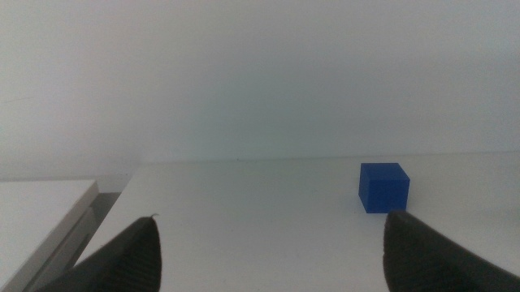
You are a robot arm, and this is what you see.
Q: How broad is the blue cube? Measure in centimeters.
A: 6 cm.
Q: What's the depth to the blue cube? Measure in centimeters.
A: 46 cm.
